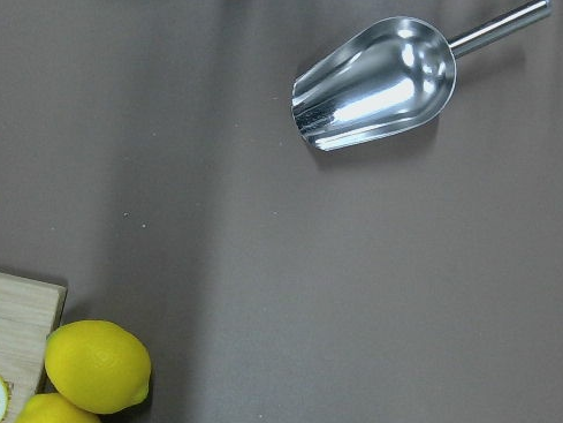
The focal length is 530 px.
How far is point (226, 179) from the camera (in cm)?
48.8
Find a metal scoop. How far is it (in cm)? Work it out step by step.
Position in the image: (388, 80)
Edges: (391, 17), (447, 100)
Size in the image = √((447 − 391)² + (100 − 17)²) = 100 px
Actual size ≈ 8.8 cm
Depth = focal length × actual size ÷ size in the image = 530 × 8.8 ÷ 100 = 46.6 cm
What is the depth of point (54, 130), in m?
0.481
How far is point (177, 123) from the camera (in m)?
0.489
